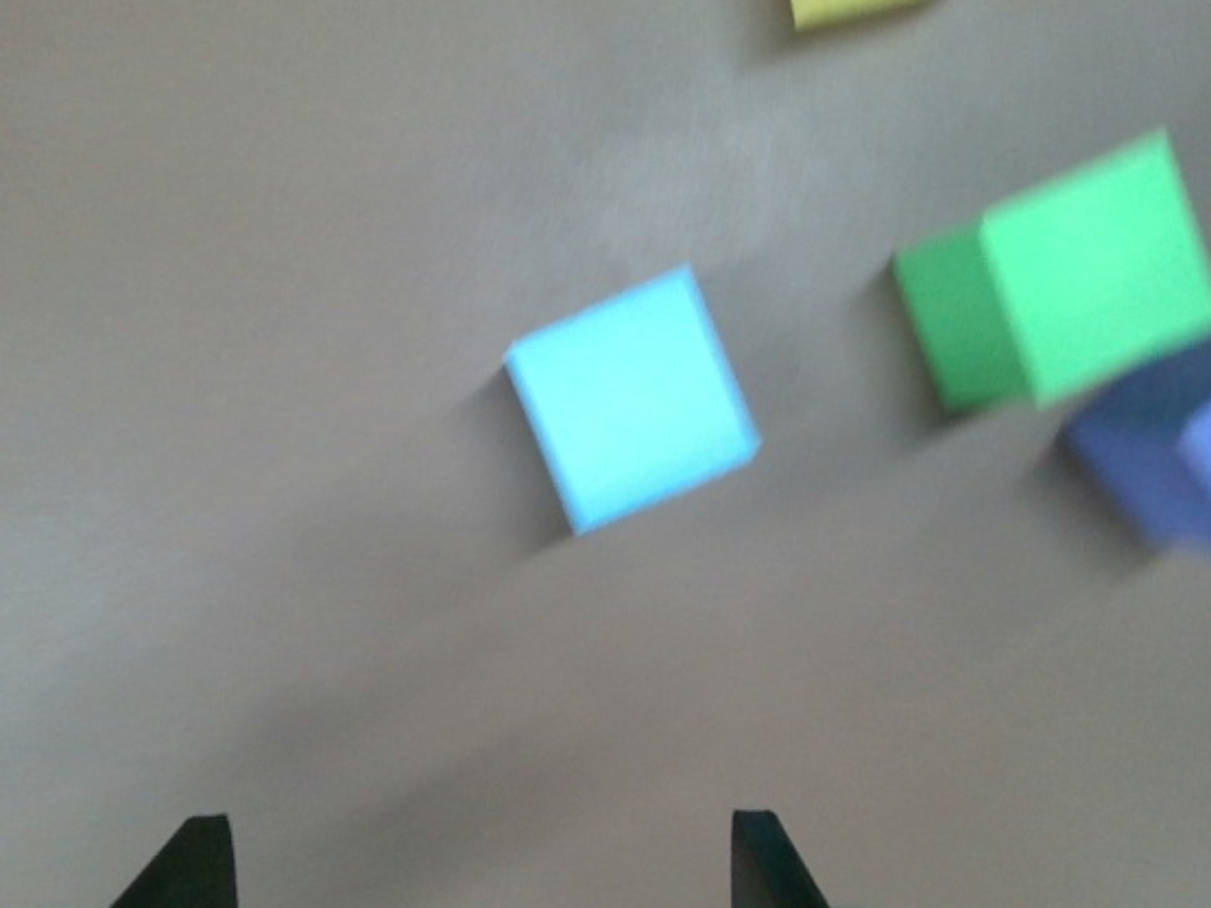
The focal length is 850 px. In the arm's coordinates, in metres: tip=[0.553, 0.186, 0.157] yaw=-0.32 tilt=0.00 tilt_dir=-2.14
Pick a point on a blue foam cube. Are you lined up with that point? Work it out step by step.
Blue foam cube: at (1153, 437)
Spot straight below the gripper: (507, 625)
Error right in the picture ≈ 0.219 m
Error up in the picture ≈ 0.070 m
Picture right, in the arm's axes = (cos(yaw), sin(yaw)) = (cos(-0.32), sin(-0.32)) = (0.949, -0.315)
Picture up, in the arm's axes = (-sin(yaw), cos(yaw)) = (0.315, 0.949)
Move = error right × picture right + error up × picture up = 0.219 × (0.949, -0.315) + 0.070 × (0.315, 0.949) = (0.230, -0.003) m
New position = tip + move = (0.553, 0.186) + (0.230, -0.003) = (0.783, 0.183) m
Length of the move = √(0.230² + (-0.003)²) = 0.230 m
Lined up (within 0.02 m)? 0.230 ≥ 0.02, so no
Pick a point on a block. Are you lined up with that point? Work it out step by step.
Block: at (629, 393)
Spot straight below the gripper: (507, 625)
Error right in the picture ≈ 0.039 m
Error up in the picture ≈ 0.086 m
Picture right, in the arm's axes = (cos(yaw), sin(yaw)) = (cos(-0.32), sin(-0.32)) = (0.949, -0.315)
Picture up, in the arm's axes = (-sin(yaw), cos(yaw)) = (0.315, 0.949)
Move = error right × picture right + error up × picture up = 0.039 × (0.949, -0.315) + 0.086 × (0.315, 0.949) = (0.064, 0.069) m
New position = tip + move = (0.553, 0.186) + (0.064, 0.069) = (0.617, 0.255) m
Length of the move = √(0.064² + 0.069²) = 0.094 m
Lined up (within 0.02 m)? 0.094 ≥ 0.02, so no
